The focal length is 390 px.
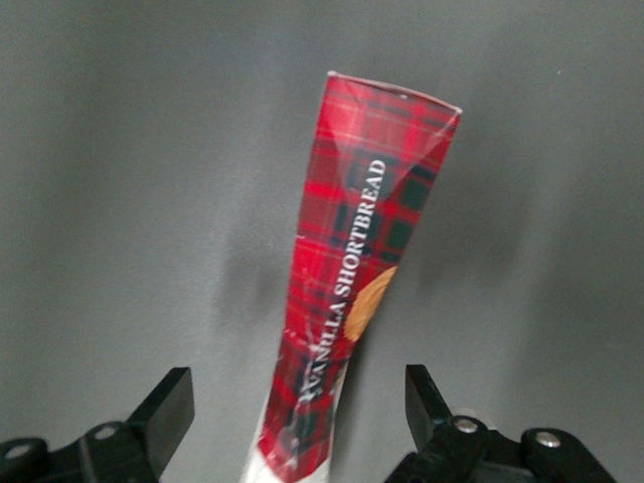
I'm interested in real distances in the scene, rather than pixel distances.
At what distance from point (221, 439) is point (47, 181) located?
0.175 m

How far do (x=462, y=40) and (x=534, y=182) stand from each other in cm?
8.5

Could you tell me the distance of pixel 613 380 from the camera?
0.226 m

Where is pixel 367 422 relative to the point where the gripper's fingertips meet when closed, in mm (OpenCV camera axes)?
(37, 51, 65)

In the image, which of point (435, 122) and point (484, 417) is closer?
point (435, 122)

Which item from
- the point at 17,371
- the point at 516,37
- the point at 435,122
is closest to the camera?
the point at 435,122

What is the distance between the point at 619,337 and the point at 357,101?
21.7 cm

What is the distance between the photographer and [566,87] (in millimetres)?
206

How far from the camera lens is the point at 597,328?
22.1 centimetres

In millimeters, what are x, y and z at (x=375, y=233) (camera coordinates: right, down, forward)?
(14, -4, 110)

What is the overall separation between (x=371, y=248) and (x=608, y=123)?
0.182 m

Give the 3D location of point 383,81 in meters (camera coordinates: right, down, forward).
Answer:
(0.031, -0.087, 0.205)

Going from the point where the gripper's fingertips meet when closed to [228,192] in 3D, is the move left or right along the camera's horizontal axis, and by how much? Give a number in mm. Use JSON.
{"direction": "left", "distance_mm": 40}

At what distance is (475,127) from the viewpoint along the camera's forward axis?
0.208m

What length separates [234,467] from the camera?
0.757 ft

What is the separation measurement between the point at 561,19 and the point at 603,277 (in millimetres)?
140

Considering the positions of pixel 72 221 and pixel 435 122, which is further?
pixel 72 221

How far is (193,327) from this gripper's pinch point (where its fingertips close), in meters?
0.085

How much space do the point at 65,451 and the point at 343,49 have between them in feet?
0.666

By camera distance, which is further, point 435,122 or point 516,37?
point 516,37

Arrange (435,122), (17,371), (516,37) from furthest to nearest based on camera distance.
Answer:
(17,371) > (516,37) > (435,122)

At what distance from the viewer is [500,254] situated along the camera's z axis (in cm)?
21.6

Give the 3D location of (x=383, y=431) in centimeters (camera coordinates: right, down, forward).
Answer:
(3.5, 10.9, 22.9)

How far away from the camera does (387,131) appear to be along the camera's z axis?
0.107m

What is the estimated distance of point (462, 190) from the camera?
0.212 meters

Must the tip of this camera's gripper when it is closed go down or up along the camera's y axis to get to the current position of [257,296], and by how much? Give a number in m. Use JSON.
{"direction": "up", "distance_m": 0.025}

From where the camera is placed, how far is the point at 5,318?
0.221m
